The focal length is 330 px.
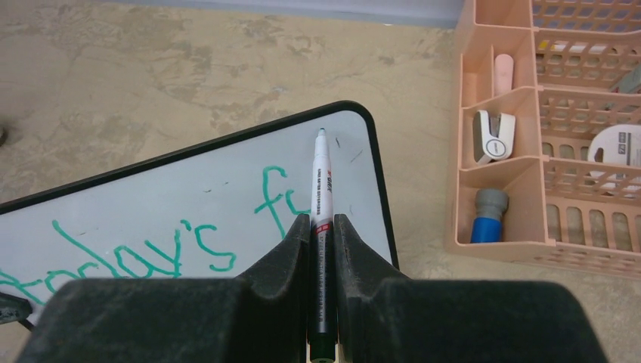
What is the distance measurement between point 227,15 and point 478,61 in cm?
38.2

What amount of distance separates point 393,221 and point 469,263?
9.2 centimetres

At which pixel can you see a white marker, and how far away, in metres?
(320, 197), 0.153 metres

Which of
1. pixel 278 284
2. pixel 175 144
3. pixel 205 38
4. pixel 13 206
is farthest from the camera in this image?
pixel 205 38

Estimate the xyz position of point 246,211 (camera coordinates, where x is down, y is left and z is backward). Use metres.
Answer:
(0.017, 0.057, -0.234)

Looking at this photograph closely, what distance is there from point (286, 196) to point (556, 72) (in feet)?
1.340

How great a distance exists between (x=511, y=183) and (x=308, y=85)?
11.15 inches

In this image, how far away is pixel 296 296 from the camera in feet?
0.220

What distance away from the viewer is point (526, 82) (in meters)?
0.349

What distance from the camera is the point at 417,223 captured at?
1.233 ft

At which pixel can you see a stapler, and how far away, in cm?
(493, 134), 35.7 cm

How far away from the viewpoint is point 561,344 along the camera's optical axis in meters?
0.031

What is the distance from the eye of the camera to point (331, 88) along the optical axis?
1.484 feet

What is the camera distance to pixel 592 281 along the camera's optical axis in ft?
1.117

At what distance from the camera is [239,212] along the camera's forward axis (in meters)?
0.233

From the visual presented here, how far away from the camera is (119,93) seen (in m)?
0.474

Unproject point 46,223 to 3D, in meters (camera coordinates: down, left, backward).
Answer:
(0.024, 0.182, -0.210)

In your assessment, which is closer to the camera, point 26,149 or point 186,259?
point 186,259

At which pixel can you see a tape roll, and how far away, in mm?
[618,147], 354 mm
